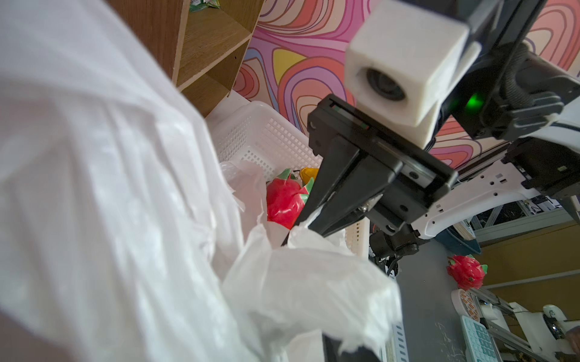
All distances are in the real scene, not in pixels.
The distance of point (314,215) from point (249,53) is about sixty-one centimetres.
Taking depth into account, point (168,19) and point (269,74) are forty-six centimetres apart.
Of point (249,53) and point (314,215), the camera is farther from point (249,53).
Point (370,179) and point (306,33) are fifty-four centimetres apart.
The distance from the camera to point (269,74) minus the distance to point (398,50) comes out to fifty-six centimetres.
The estimated depth of point (306,33) from the camera is fifty-three centimetres.
